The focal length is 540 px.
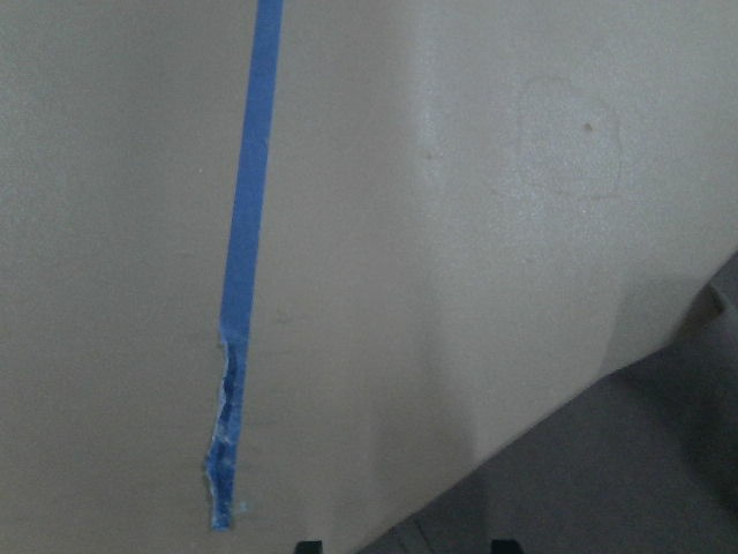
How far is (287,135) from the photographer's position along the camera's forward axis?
193mm

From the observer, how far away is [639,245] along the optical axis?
0.189 meters

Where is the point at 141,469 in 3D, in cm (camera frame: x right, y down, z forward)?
(-7.0, 5.8, 16.4)

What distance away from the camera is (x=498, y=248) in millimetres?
186

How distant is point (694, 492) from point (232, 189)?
18.1cm

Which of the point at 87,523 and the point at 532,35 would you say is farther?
the point at 532,35

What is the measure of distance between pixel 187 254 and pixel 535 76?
14.4 centimetres

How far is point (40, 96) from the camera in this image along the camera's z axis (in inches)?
7.62

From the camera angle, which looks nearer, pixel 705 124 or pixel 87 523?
pixel 87 523

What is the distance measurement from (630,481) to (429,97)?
148 mm

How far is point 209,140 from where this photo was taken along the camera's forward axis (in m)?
0.192

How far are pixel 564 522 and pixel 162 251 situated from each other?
0.156 meters

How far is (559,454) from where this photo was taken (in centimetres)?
17.0

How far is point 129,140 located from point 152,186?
20 mm

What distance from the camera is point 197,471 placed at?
165 mm

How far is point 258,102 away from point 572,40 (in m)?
0.123

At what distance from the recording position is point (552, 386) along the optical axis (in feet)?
0.575

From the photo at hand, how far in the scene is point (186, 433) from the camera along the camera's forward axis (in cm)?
16.7

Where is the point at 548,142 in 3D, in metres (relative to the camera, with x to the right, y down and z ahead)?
(0.066, -0.051, 0.197)

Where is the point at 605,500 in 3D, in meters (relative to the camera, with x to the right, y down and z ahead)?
(0.074, 0.069, 0.167)

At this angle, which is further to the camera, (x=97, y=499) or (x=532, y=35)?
(x=532, y=35)
